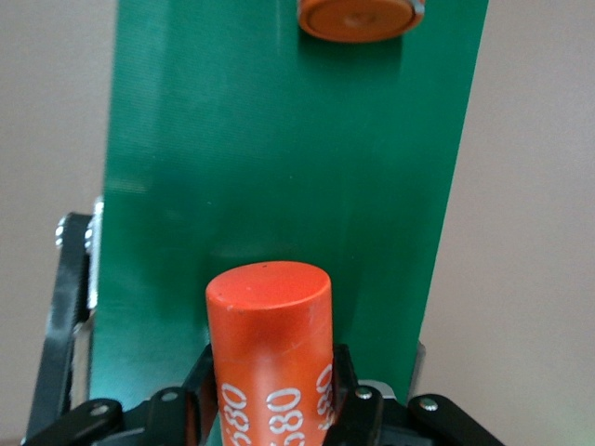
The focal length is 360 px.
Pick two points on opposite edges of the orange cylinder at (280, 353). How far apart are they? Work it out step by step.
True size ≈ 4.4 cm
Endpoints: (214, 355), (332, 352)
Size in pixels = √((332 - 214)² + (355 - 352)²) = 118 px
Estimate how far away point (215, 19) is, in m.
0.138
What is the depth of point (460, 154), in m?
0.246
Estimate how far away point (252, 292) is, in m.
0.130
